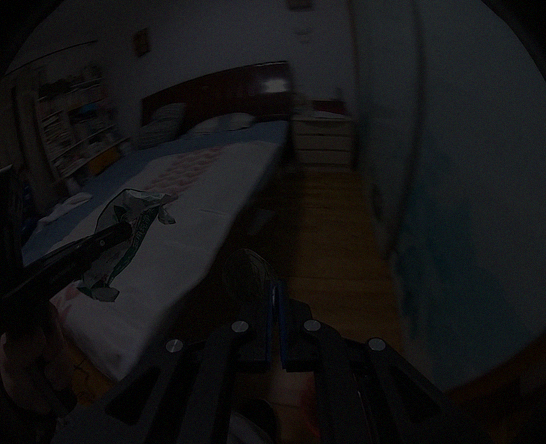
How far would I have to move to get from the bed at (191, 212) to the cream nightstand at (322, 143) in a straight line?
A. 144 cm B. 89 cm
A
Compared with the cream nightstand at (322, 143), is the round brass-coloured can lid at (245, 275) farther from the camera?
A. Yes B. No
B
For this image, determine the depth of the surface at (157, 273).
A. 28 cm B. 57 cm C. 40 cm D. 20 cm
C
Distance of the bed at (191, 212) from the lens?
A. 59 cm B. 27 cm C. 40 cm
A
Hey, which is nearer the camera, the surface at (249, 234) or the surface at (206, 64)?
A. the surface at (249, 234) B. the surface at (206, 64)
A
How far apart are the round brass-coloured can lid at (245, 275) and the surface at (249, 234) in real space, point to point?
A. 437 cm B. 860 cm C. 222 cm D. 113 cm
D
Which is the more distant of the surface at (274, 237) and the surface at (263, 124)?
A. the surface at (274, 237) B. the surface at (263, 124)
B
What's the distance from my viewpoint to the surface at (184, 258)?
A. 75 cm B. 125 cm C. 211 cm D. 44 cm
D
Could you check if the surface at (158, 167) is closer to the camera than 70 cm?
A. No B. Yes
A
